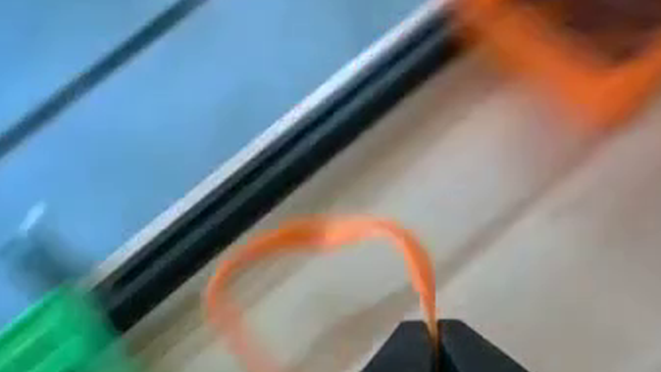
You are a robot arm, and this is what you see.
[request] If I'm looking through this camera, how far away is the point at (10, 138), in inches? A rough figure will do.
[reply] About 69 in from the camera.
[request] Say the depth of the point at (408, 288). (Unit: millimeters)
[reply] 293 mm, roughly.
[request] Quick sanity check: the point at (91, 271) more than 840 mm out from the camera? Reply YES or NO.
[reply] NO
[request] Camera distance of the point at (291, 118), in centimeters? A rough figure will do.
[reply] Around 35 cm.
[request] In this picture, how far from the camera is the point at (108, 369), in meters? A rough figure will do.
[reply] The depth is 0.28 m.
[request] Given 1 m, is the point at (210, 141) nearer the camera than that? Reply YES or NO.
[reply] NO
